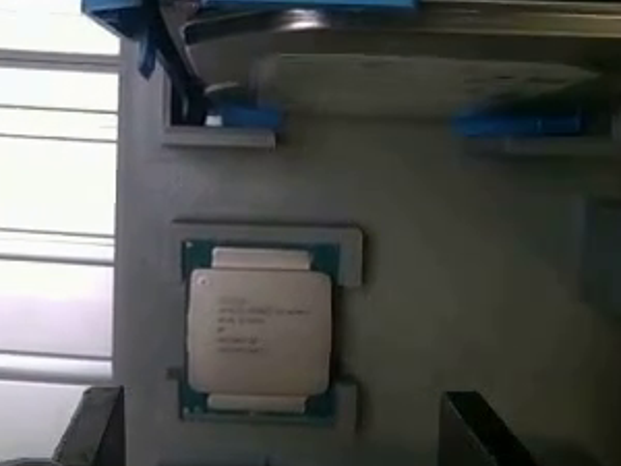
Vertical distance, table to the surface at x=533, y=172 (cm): 0.0
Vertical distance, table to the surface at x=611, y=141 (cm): 3.7
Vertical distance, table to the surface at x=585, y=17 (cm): 14.9
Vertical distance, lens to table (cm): 25.4
